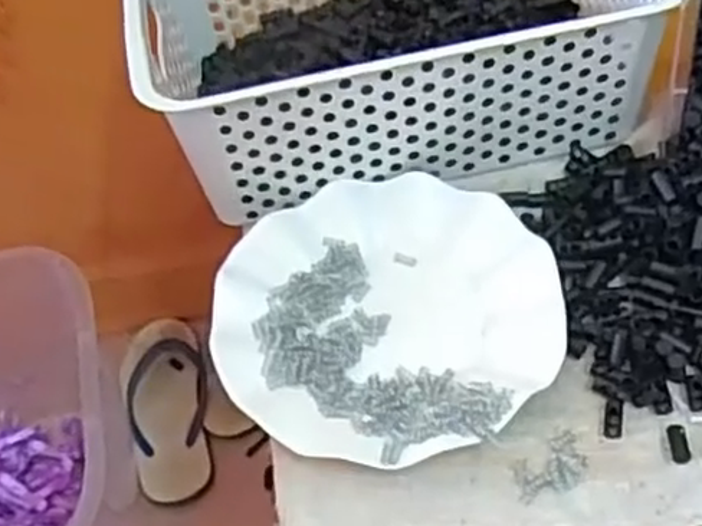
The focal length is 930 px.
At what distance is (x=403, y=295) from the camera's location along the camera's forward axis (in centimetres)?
52.1

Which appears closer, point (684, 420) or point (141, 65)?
point (684, 420)

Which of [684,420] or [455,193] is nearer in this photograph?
[684,420]

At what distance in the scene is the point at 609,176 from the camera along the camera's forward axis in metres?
0.528

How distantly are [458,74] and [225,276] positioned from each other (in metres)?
0.170

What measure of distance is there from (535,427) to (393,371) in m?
0.078

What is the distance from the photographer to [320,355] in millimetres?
496

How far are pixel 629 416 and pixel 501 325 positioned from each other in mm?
81

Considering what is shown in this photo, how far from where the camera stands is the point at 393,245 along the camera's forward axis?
54.2 cm

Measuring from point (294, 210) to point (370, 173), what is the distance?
5.0 centimetres

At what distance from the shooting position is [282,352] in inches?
19.47

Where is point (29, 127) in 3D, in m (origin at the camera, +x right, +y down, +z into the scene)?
(-0.307, -0.130, 0.901)

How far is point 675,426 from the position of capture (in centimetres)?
45.0

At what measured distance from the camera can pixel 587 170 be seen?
1.806 feet

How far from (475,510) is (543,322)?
0.104m

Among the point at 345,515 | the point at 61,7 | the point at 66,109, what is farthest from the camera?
the point at 66,109

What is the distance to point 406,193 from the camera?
0.551 metres

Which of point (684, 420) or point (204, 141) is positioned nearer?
point (684, 420)

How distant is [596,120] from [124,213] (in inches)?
23.86

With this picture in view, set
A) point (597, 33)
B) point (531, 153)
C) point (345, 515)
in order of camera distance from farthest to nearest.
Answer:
point (531, 153) → point (597, 33) → point (345, 515)

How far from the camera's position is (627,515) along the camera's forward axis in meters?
0.430

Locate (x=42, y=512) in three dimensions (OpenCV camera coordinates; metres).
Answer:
(-0.319, 0.258, 0.975)

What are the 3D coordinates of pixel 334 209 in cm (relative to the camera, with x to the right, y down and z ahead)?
(-1.0, -3.2, 55.2)
